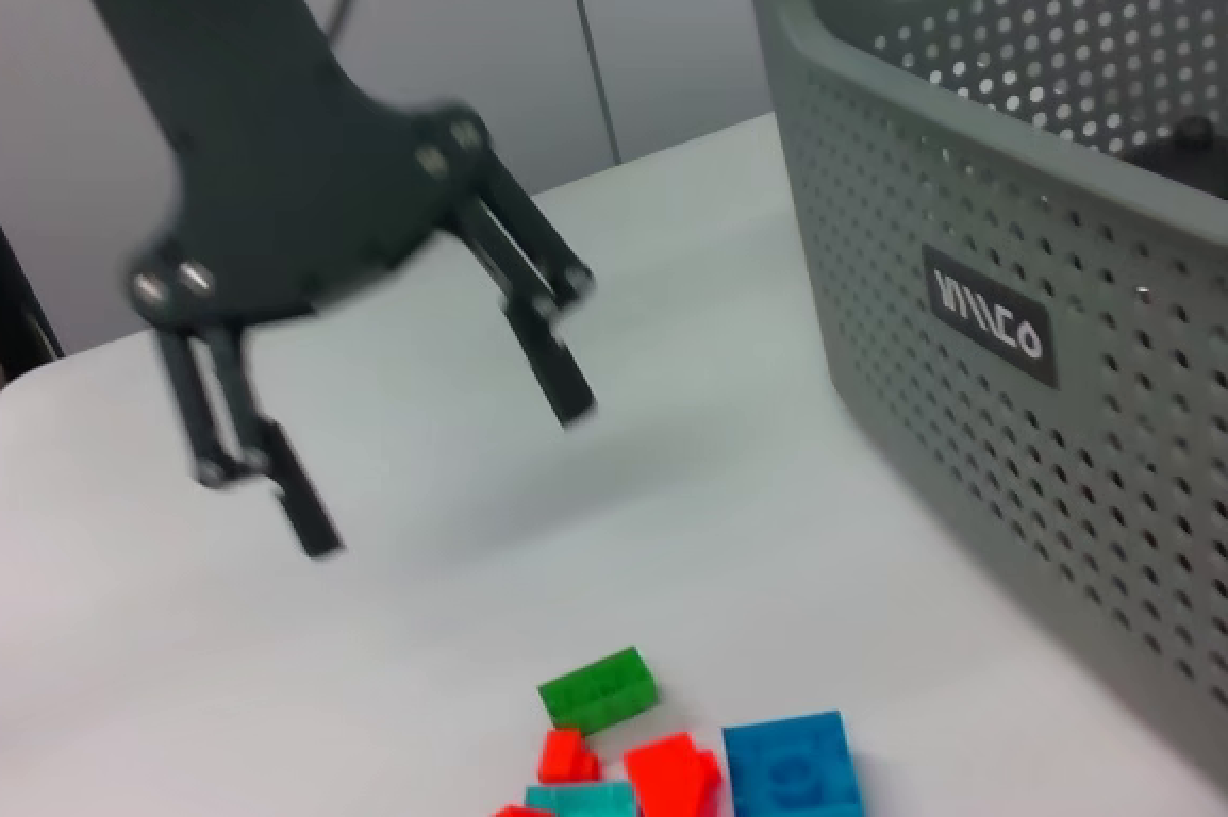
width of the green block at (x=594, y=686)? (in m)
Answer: 0.018 m.
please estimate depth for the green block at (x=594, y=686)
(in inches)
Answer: 14.6 in.
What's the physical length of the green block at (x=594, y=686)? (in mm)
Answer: 31 mm.
